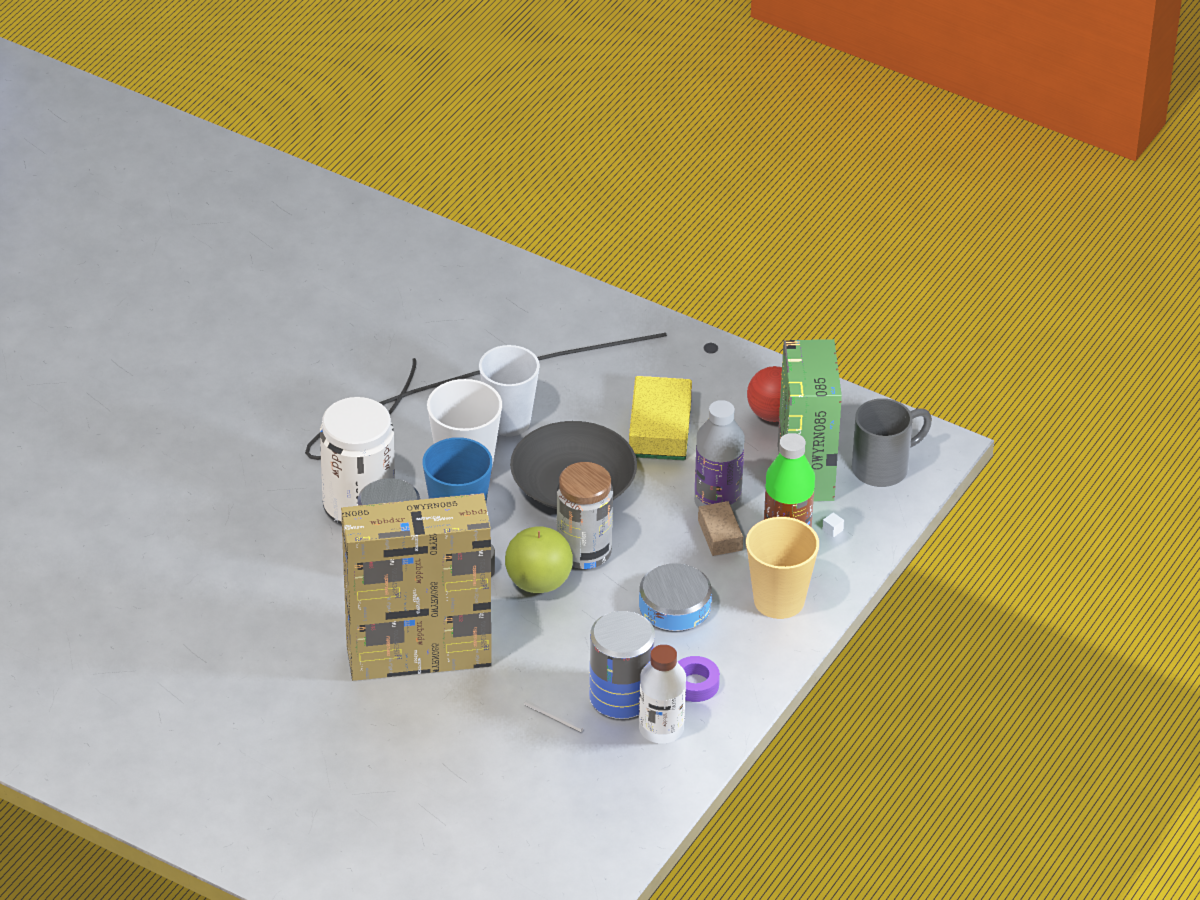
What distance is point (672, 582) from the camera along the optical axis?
5.18 m

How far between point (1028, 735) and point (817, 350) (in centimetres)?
113.6

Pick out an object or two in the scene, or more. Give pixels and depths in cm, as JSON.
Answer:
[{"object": "cup", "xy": [512, 385], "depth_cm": 533.9}, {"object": "bowl", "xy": [565, 450], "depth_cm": 538.3}]

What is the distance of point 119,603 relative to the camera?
17.048ft

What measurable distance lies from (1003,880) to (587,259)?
55.15 inches

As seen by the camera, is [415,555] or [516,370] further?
[516,370]

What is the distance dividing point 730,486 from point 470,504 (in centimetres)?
41.8

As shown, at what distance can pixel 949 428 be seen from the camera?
5.43 metres

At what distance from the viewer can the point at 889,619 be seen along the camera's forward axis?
251.25 inches

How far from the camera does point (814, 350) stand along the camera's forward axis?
5.27 metres

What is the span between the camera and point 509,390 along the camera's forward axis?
17.535 ft

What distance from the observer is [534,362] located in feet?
17.64

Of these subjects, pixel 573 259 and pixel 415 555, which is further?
pixel 573 259

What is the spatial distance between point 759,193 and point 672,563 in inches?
76.58

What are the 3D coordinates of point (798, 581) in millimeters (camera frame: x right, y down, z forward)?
(232, 153, 5143)

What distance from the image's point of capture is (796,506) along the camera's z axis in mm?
5182

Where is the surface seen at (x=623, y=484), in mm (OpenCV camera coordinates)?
(28, 42, 5326)
